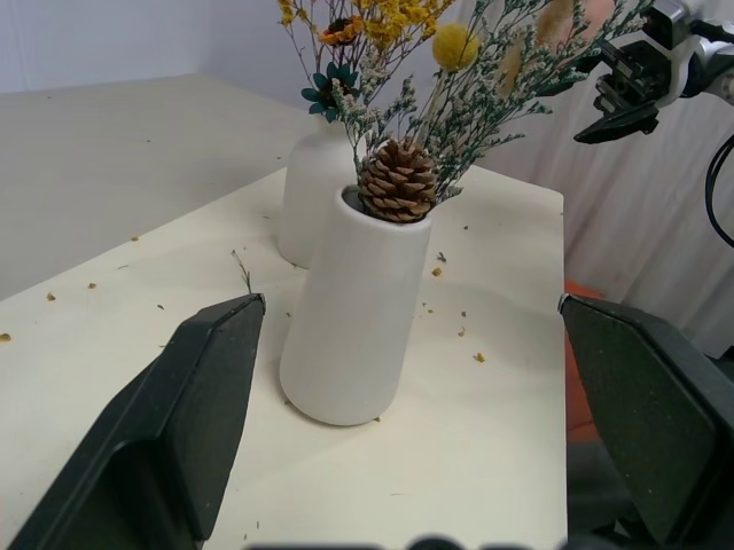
[INFO] the pine cone near (398, 179) camera range: 214 millimeters
[INFO] true distance the pine cone near (398, 179) to point (80, 268): 282 millimeters
[INFO] point (67, 270) or point (678, 226) farther away: point (678, 226)
[INFO] distance camera to point (173, 235): 420 millimeters
[INFO] camera depth of point (613, 172): 1400 millimeters
[INFO] point (485, 337) depth (from camera): 392 millimeters
